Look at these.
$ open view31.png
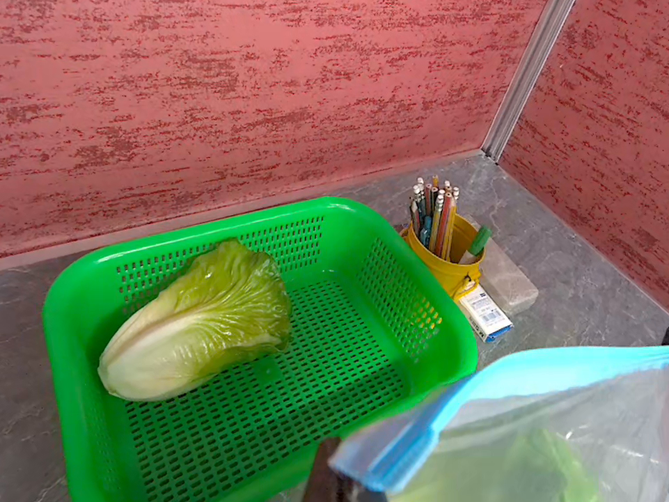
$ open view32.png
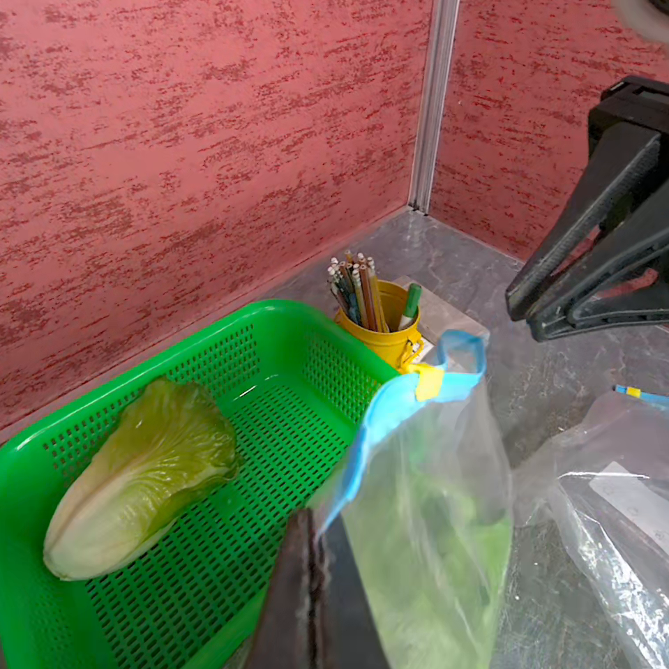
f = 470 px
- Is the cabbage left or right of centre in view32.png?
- left
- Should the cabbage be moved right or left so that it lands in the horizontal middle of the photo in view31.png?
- right
